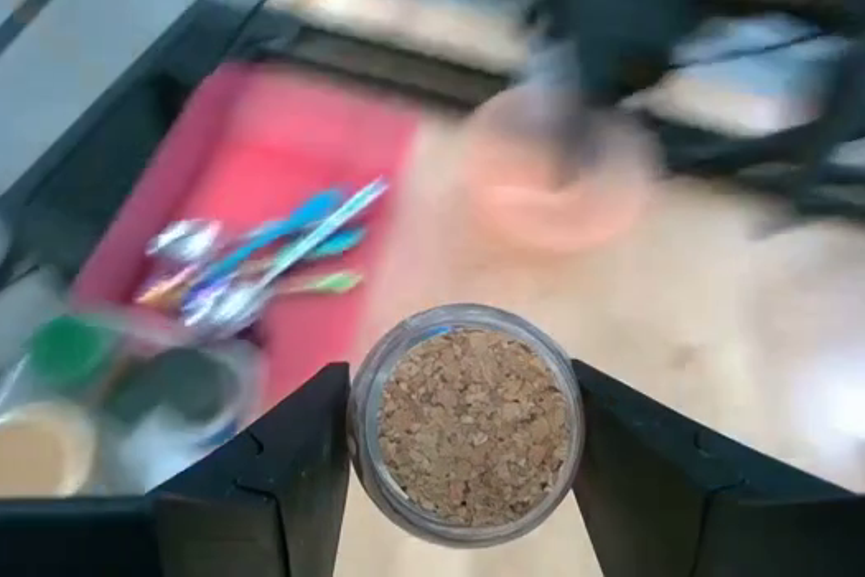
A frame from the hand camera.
Question: Could you tell me how far to the left or right the green-lidded jar at (73, 350) is from the fingers? I need it in mm. Format: JSON Use signs: + is left.
Answer: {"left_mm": 188}

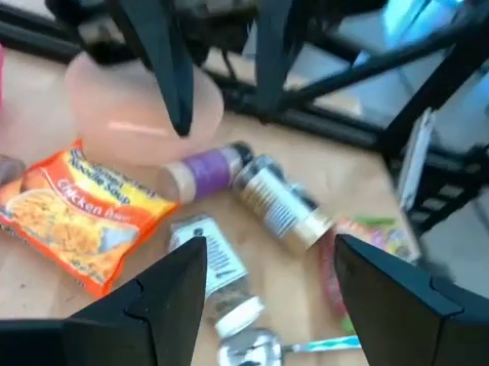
Question: Could you tell me how far to the left or right the purple-lidded jar at (205, 173) is from the fingers? I need it in mm. Format: JSON Count left as positive.
Answer: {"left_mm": 45}

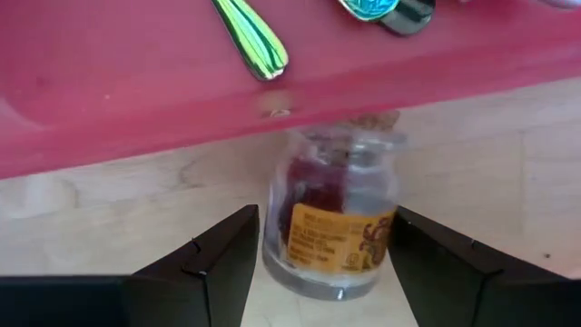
Question: Could you tell me how far to the left or right the small jar at (331, 222) is from the fingers? I need it in mm. Format: JSON Use signs: + is left.
Answer: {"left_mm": -1}

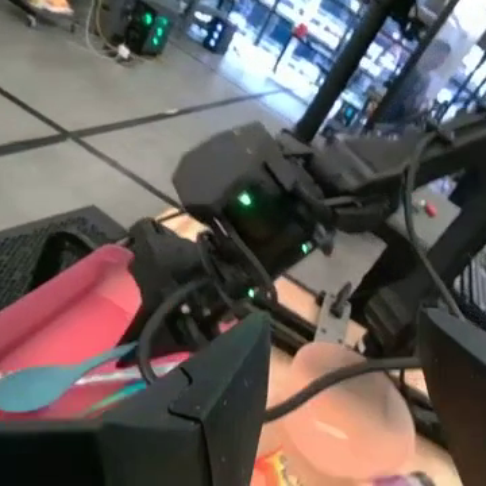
Question: Could you tell me how far to the left or right the pink tray at (15, 331) is from the fingers? I need it in mm. Format: JSON Use signs: + is left.
Answer: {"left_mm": 264}

